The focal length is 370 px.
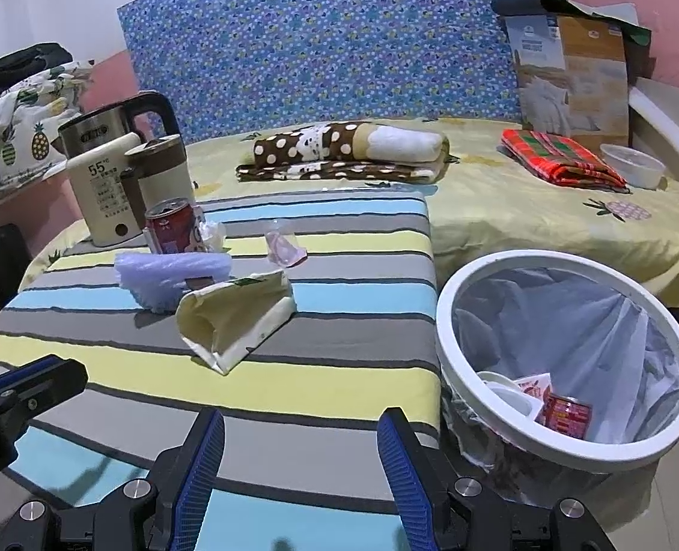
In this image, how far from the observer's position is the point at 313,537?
5.63 inches

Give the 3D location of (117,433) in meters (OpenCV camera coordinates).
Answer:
(-0.151, 0.106, 0.201)

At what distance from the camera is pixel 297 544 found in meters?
0.140

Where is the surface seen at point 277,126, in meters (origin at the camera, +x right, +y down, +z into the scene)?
(-0.252, -0.655, 1.491)

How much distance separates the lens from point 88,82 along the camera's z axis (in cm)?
105.5

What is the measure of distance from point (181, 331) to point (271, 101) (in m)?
1.429

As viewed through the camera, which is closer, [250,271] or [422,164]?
[250,271]

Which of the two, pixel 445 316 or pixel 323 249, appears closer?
pixel 445 316

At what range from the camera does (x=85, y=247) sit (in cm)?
52.0

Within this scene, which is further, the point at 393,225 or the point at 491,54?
the point at 491,54

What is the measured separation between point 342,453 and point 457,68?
154.8 cm

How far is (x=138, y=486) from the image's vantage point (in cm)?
6.4

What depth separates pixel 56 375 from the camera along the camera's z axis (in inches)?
5.14

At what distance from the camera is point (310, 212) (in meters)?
0.491

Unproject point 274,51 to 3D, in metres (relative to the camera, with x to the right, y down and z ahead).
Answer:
(-0.237, -0.946, 1.313)

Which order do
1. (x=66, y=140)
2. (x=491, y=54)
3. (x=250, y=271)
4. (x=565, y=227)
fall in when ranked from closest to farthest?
(x=250, y=271) → (x=66, y=140) → (x=565, y=227) → (x=491, y=54)

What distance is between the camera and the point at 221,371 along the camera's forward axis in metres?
0.247

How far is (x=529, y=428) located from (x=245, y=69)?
1.604 metres

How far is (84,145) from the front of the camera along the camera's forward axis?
0.433 meters

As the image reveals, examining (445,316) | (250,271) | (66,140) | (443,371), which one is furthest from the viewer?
(66,140)

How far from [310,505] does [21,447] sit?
0.778 feet

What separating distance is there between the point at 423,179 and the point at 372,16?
94.3cm

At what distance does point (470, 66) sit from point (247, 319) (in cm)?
149.5
